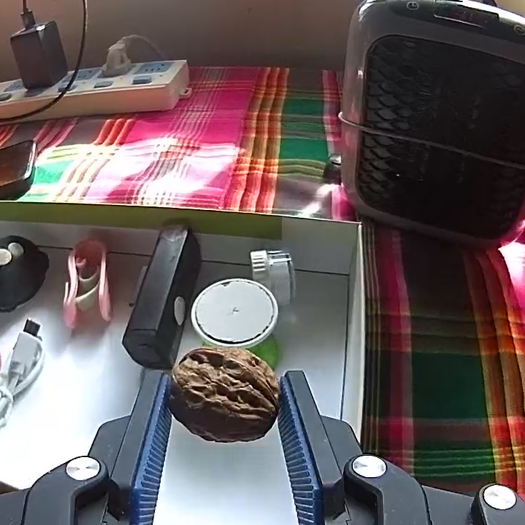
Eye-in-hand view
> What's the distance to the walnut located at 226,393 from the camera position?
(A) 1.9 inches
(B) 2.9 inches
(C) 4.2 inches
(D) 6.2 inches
(C) 4.2 inches
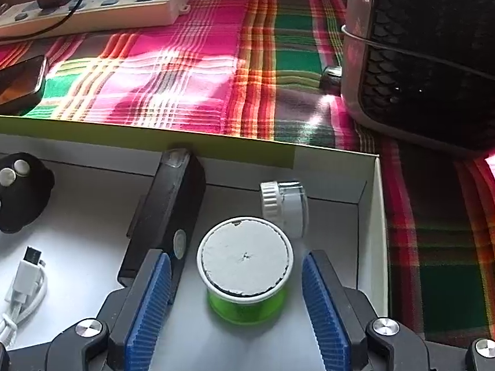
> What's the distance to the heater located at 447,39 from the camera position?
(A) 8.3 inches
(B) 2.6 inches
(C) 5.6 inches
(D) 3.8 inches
(C) 5.6 inches
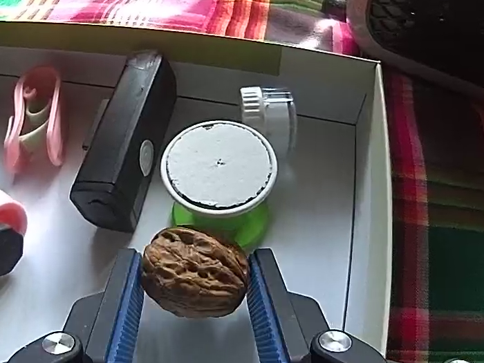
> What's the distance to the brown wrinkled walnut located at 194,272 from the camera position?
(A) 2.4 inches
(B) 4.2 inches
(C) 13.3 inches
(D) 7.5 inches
(B) 4.2 inches
